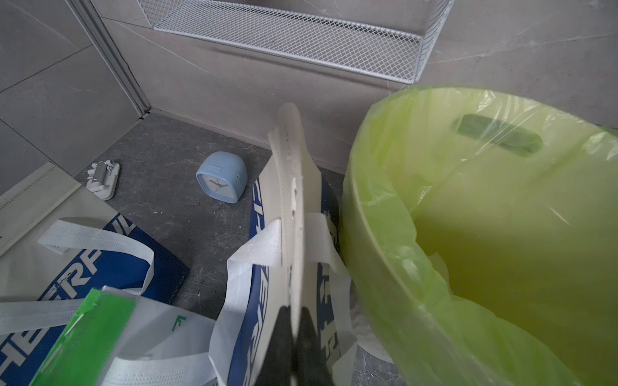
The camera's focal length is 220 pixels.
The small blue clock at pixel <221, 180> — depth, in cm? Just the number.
44.2

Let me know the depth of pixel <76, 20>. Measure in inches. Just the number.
21.1

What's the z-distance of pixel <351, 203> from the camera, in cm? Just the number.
16.3

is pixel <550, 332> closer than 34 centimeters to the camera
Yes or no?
yes

